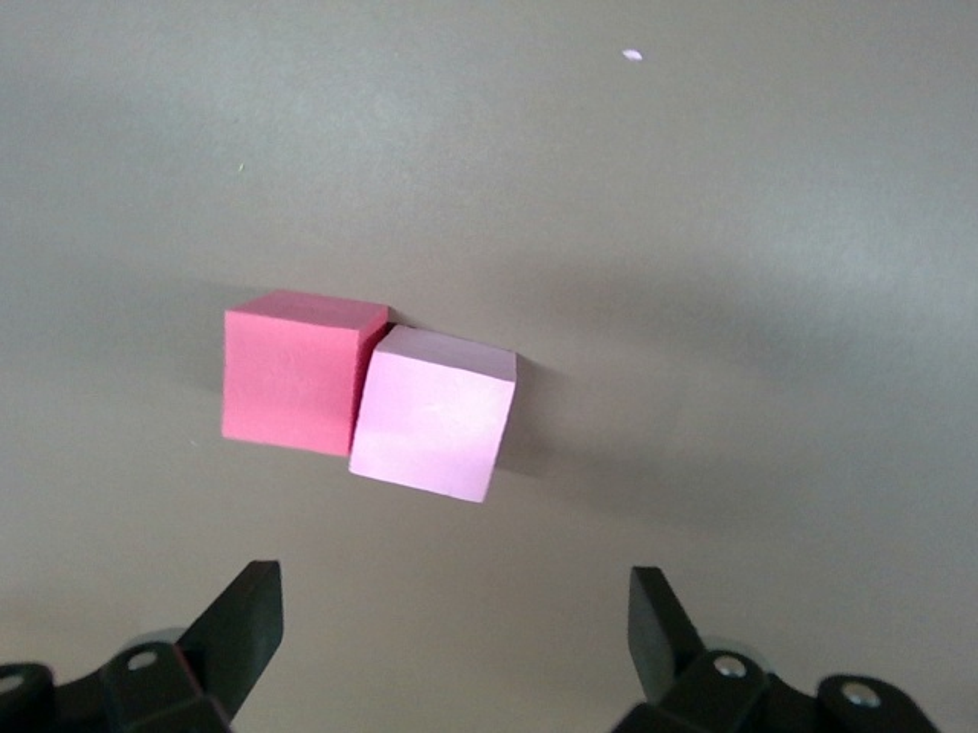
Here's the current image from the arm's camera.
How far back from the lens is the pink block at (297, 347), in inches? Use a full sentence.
Looking through the camera, the pink block at (297, 347) is about 10.1 in away.

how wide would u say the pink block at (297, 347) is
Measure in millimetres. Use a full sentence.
The pink block at (297, 347) measures 62 mm across.

